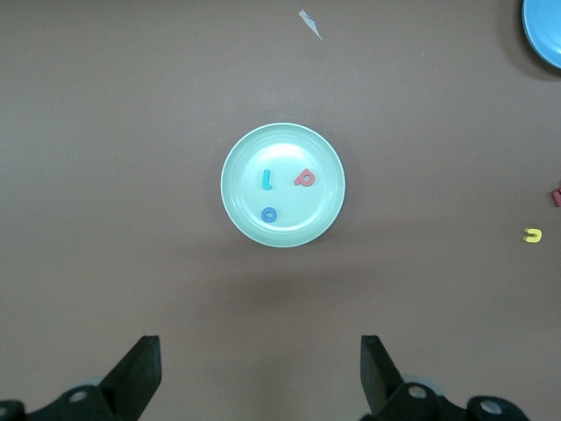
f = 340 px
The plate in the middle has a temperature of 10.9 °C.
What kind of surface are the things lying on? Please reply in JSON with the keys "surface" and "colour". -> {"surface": "smooth, flat surface", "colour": "greyish brown"}
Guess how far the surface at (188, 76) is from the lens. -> It's about 54.1 centimeters away.
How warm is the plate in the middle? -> The plate in the middle is at 10.9 °C.
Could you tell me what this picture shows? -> A pale green plate holding three small letter-shaped pieces sits on a plain surface, with a few other items near the edges and two dark gripper fingers at the bottom.
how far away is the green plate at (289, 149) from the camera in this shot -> Looks like 54.9 centimeters.
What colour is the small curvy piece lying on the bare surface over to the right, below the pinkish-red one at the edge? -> It is yellow.
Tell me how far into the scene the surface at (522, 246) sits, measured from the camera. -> It's 57.2 centimeters away.
